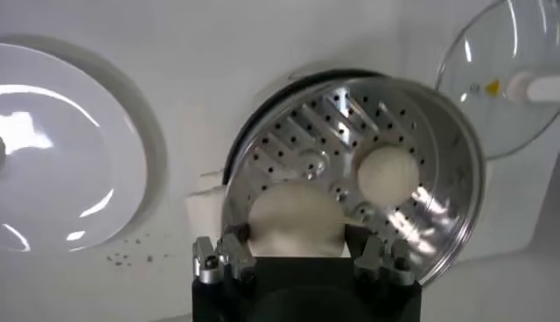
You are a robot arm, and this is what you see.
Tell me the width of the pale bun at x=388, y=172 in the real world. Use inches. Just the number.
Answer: 2.8
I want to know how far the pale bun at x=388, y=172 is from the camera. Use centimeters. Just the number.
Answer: 33.6
